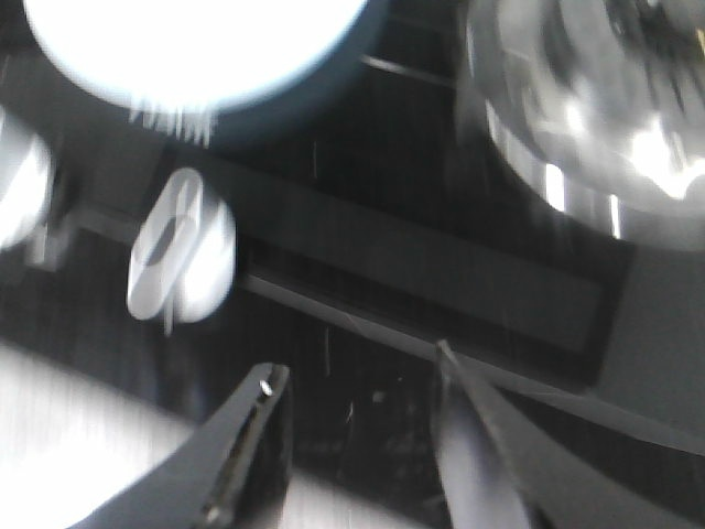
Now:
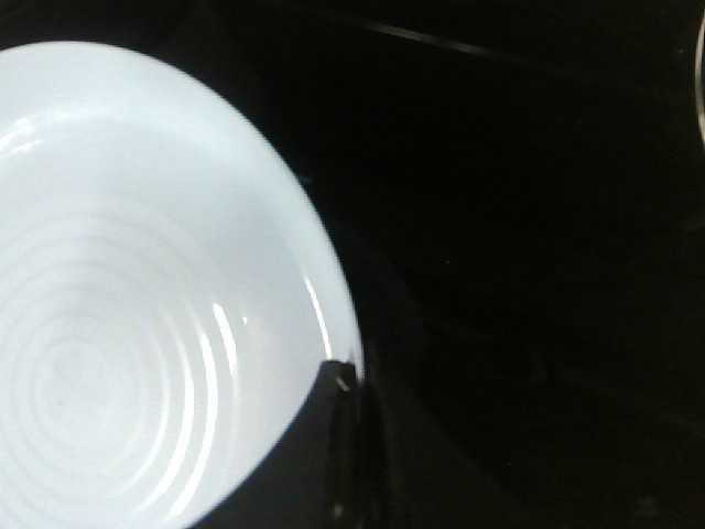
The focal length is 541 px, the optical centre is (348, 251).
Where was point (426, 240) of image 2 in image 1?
[305, 187]
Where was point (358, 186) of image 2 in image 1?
[255, 149]
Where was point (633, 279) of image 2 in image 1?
[439, 208]
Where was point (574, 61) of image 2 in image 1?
[404, 64]
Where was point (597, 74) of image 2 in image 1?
[419, 73]
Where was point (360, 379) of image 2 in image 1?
on the gripper
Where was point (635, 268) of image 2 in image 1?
[440, 201]
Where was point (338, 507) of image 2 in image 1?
on the gripper
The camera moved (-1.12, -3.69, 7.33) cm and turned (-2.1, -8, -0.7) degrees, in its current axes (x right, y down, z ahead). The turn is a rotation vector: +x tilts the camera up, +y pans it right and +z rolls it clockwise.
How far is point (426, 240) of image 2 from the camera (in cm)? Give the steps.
Match in image 1: (305, 187)
Lens distortion: small
With the camera's turn undone = (305, 187) rotated by (2.1, 8, 0.7) degrees = (382, 167)
Shift in y = 167 − 240 = -73 px
Pixels from centre = 167 − 251 = -84 px
Depth = (focal length × move down − pixels from centre × move ahead) ÷ shift = (541 × (-3.69) − (-84) × 7.33) ÷ (-73) = (-1996.29 − (-615.72)) ÷ (-73) = -1380.57 ÷ (-73) = 18.9 cm
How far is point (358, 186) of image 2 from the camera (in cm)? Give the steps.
Match in image 1: (255, 149)
Lens distortion: small
With the camera's turn undone = (255, 149) rotated by (2.1, 8, 0.7) degrees = (332, 129)
Shift in y = 129 − 186 = -57 px
Pixels from centre = 129 − 251 = -122 px
Depth = (focal length × move down − pixels from centre × move ahead) ÷ shift = (541 × (-3.69) − (-122) × 7.33) ÷ (-57) = (-1996.29 − (-894.26)) ÷ (-57) = -1102.03 ÷ (-57) = 19.3 cm
